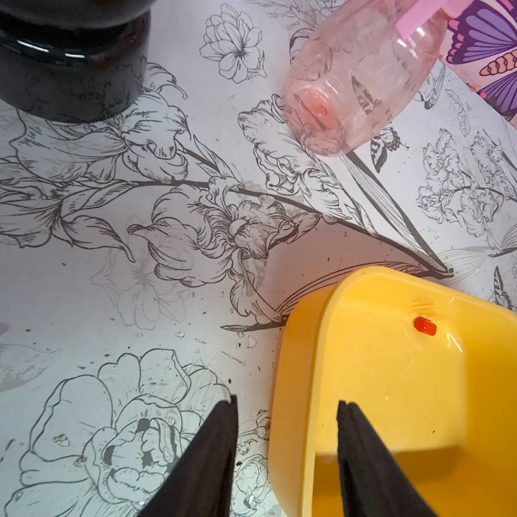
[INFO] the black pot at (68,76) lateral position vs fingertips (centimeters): left 10.5
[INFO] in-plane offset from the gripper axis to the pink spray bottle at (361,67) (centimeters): right 4.7 / up 10.4
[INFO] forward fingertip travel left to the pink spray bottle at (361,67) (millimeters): 154
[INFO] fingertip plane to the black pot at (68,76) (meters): 0.098
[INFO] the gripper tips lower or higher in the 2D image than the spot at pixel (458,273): lower
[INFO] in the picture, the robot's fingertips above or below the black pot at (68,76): below
